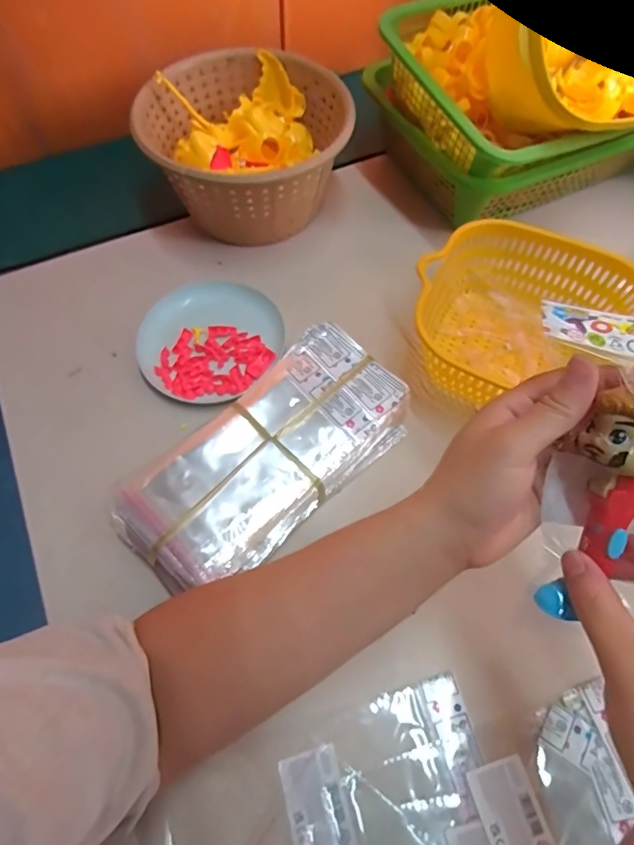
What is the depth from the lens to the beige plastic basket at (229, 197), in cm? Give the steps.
Edges: (129, 126), (355, 126)
Real size across the view ≈ 26.6 cm
Apparent size = 355 - 129 = 226 px
Focal length ≈ 460 px
Distance from the camera = focal length * real size / apparent size = 460 * 26.6 / 226 = 54.1 cm
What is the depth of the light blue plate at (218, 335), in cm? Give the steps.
Edges: (135, 343), (284, 343)
Real size across the view ≈ 15.5 cm
Apparent size = 284 - 135 = 149 px
Distance from the camera = focal length * real size / apparent size = 460 * 15.5 / 149 = 47.9 cm
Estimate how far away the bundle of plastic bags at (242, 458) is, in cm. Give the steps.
Edges: (146, 563), (379, 364)
Real size across the view ≈ 27.2 cm
Apparent size = sqrt((379 - 146)^2 + (563 - 364)^2) = 306 px
Distance from the camera = focal length * real size / apparent size = 460 * 27.2 / 306 = 40.9 cm
